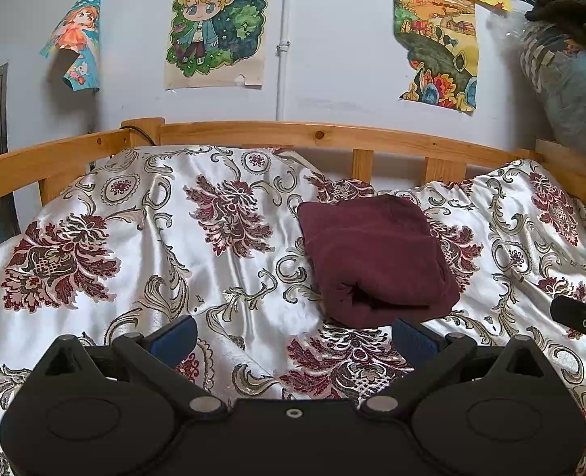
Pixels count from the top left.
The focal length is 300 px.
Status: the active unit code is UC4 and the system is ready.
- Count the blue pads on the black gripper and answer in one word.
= Two
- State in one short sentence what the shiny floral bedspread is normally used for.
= It is normally used to cover a bed.
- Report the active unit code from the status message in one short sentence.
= The active unit code is UC4.
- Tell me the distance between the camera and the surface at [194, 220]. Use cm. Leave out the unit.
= 41.4
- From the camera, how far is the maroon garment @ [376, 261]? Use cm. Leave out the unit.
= 33.9
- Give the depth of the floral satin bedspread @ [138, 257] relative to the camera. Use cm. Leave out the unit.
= 31.2
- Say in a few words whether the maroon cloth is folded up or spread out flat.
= Folded up
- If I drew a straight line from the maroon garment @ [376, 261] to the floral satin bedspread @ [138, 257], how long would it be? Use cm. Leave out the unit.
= 27.4
